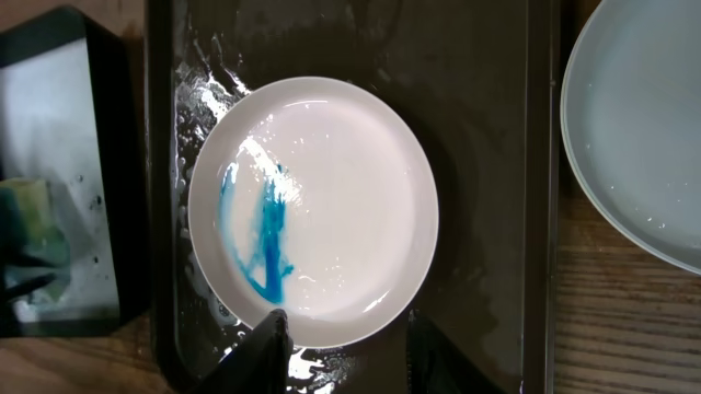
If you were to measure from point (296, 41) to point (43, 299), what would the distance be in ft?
1.148

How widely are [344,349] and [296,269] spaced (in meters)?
0.068

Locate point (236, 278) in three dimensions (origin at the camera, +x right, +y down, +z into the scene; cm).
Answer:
(-8.8, 6.6, 28.2)

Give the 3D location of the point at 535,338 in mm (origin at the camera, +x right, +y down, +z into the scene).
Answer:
(116, 89, 219)

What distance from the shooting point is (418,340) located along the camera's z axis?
7.8 centimetres

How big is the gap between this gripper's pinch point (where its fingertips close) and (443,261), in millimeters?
154

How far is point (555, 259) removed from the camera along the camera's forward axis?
8.33 inches

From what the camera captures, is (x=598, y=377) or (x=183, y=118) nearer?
(x=598, y=377)

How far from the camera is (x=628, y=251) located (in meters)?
0.204

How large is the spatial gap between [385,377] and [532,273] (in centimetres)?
12.3

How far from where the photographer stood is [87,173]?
1.071ft

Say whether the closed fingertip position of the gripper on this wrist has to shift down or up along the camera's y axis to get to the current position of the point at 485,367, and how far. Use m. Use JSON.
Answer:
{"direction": "down", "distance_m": 0.076}

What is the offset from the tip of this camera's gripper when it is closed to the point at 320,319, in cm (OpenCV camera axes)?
(-2.0, 5.6, 16.7)

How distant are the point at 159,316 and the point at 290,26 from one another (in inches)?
10.22

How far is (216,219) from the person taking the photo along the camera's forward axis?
28.6cm

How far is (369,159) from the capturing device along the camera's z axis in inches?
9.70

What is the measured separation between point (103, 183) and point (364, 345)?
244mm

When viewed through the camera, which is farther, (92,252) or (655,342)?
(92,252)

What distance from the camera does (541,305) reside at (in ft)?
0.712

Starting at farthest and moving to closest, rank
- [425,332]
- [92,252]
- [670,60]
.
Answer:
[92,252] > [670,60] > [425,332]

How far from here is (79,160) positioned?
32.9 cm

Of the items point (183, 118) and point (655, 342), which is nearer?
point (655, 342)

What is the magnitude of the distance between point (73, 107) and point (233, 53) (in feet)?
0.578

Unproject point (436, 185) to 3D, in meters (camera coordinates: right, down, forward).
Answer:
(0.059, -0.007, 0.235)

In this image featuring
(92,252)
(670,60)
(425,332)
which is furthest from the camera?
(92,252)

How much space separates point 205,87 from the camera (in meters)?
0.291

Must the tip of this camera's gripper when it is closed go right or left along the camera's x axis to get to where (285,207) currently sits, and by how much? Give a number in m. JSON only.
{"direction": "left", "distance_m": 0.046}
